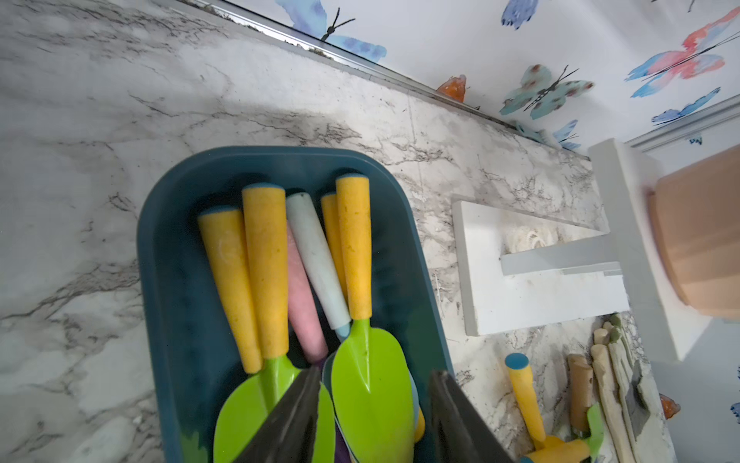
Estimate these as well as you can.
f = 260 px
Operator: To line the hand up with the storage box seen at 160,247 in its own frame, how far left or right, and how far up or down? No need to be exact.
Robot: left 10 centimeters, up 3 centimeters
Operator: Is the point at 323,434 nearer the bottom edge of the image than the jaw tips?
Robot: yes
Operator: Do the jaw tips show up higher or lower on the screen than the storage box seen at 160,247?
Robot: lower
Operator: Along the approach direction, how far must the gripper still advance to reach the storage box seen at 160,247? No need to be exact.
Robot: approx. 5 centimeters
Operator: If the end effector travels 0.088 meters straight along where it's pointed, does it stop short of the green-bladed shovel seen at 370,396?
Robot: no
